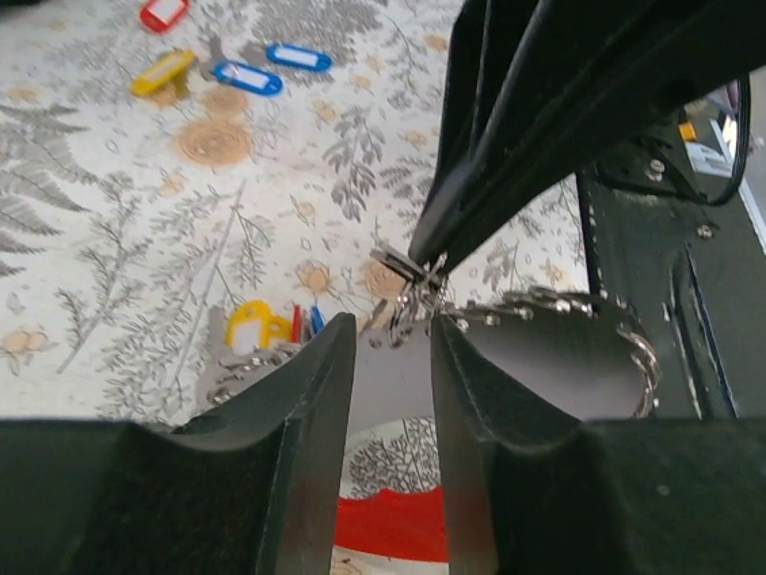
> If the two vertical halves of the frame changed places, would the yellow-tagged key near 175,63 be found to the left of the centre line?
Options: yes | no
no
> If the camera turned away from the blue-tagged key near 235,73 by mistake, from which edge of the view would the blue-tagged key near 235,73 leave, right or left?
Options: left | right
left
